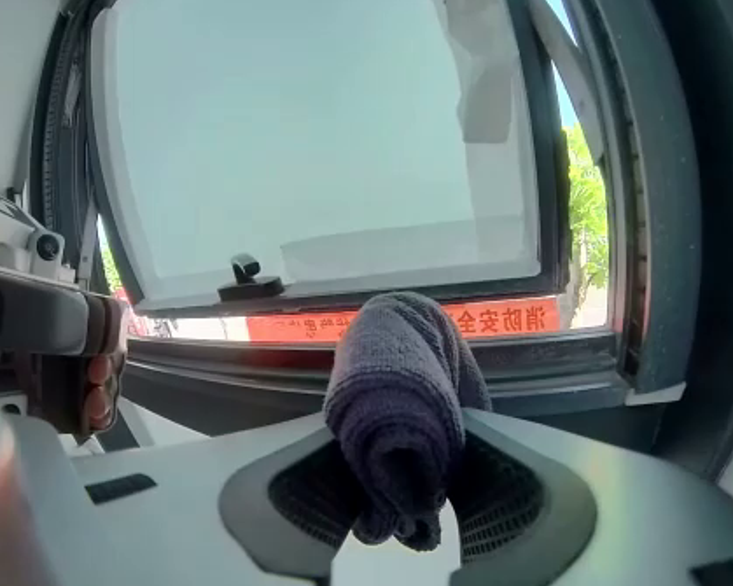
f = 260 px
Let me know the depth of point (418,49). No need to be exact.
21 cm
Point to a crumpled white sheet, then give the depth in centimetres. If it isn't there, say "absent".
absent
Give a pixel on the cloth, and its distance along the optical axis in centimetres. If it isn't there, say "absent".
(392,406), 6 cm
